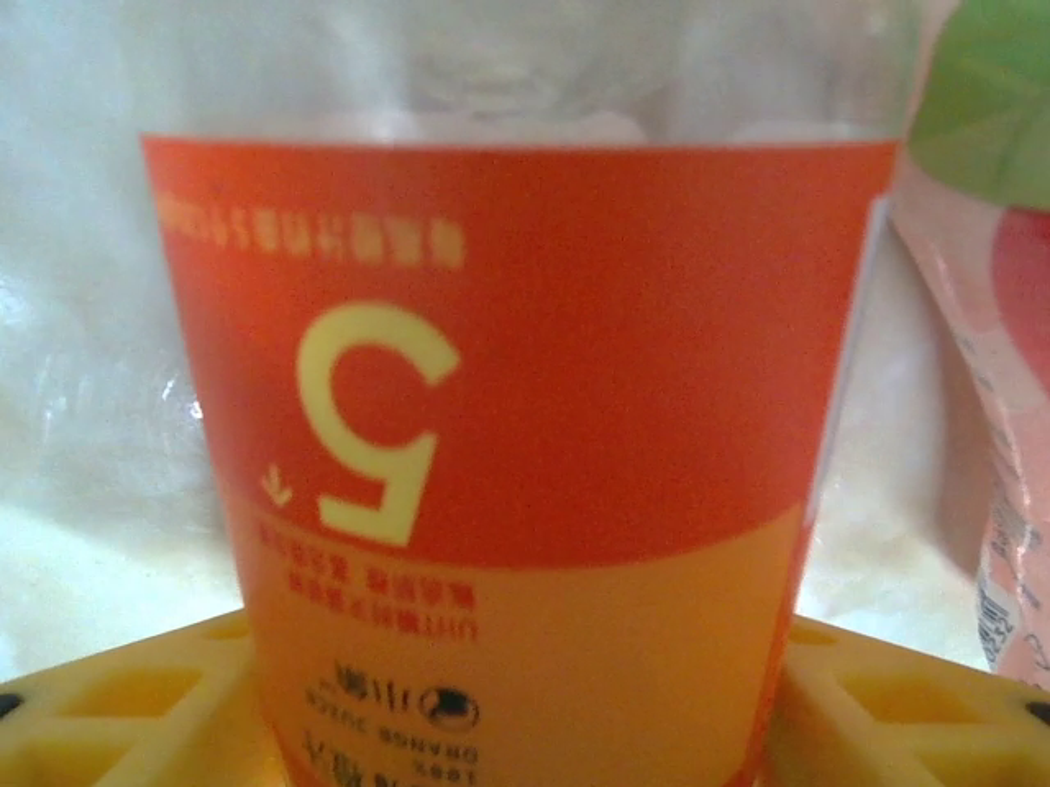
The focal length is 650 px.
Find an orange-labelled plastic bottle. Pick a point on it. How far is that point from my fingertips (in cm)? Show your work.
Where the fingertips would meet: at (519, 634), depth ≈ 9.4 cm
Orange-labelled plastic bottle: at (527, 410), depth ≈ 4.3 cm
Ahead = object depth − fingertip depth = 4.3 − 9.4 = -5.1 cm
Right of the fingertips ≈ 0.0 cm
Down from the fingertips ≈ -3.3 cm
Total distance = √(ahead² + right² + down²) = √((-5.1)² + 0.0² + (-3.3)²) = 6.1 cm
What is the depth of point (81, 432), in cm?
9.4
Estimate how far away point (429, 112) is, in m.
0.083
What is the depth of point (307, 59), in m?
0.080
